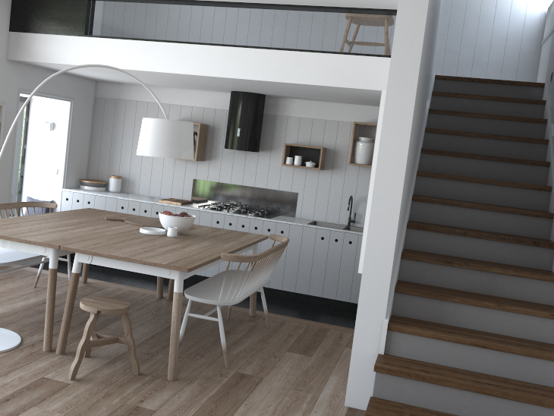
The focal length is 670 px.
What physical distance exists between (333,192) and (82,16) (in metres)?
3.43

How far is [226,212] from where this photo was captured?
7669 mm

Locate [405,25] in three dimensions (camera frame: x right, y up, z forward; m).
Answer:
(0.77, 1.10, 4.08)

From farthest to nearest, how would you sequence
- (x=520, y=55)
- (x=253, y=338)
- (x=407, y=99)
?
(x=520, y=55) → (x=253, y=338) → (x=407, y=99)

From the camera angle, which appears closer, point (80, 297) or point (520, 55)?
point (80, 297)

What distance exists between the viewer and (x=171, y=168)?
27.6ft

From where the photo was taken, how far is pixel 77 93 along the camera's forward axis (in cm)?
818

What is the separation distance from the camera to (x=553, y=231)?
4921 mm

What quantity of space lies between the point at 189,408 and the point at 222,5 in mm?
3839

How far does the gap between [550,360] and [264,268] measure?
2.09 meters

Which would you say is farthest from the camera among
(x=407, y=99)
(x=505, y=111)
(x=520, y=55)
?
(x=520, y=55)

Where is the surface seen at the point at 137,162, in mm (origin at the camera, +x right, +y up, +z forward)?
(-1792, 590, 8504)

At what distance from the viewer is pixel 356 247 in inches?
289

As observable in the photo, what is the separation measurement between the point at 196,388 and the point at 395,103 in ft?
7.08

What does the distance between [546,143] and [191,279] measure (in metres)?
4.08

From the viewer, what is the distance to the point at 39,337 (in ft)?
15.7

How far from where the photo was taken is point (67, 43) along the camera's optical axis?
21.5ft

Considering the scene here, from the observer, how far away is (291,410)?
4.11m

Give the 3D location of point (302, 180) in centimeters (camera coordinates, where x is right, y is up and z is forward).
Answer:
(30, 33, 802)

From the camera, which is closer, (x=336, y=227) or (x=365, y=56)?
(x=365, y=56)

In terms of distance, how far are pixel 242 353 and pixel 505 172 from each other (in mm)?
2570

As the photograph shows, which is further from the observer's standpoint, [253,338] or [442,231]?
[253,338]

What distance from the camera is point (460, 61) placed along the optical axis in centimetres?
752
